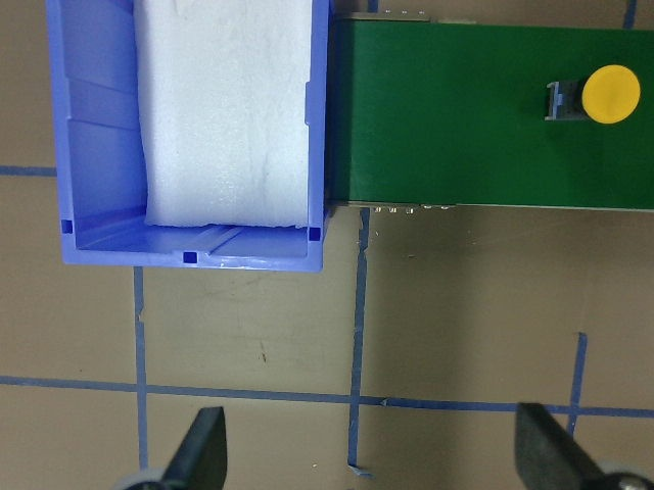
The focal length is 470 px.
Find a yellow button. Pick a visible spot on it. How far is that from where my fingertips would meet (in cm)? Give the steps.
Where the fingertips would meet: at (366, 416), depth ≈ 16.0 cm
Yellow button: at (611, 91), depth ≈ 32.8 cm
Ahead = object depth − fingertip depth = 32.8 − 16.0 = 16.8 cm
Right of the fingertips ≈ 18.3 cm
Down from the fingertips ≈ -16.6 cm
Total distance = √(ahead² + right² + down²) = √(16.8² + 18.3² + (-16.6)²) = 29.9 cm
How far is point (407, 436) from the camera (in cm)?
53.5
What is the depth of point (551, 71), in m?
0.390
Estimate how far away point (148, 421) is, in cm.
54.4
